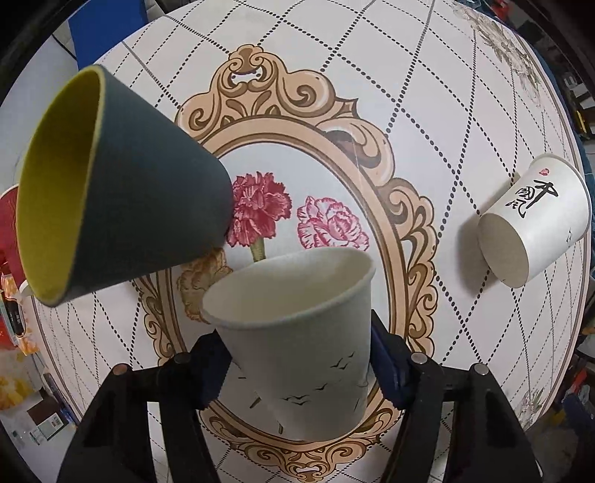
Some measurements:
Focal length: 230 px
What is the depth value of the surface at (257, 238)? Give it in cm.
The depth is 13.4 centimeters.

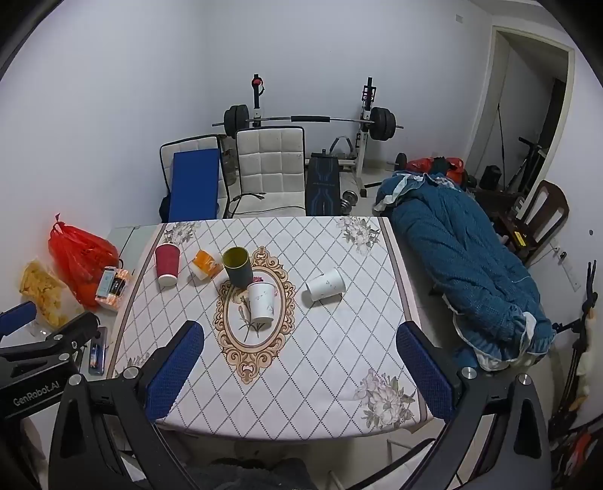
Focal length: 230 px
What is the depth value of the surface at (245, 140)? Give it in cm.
The depth is 118.3 centimeters.

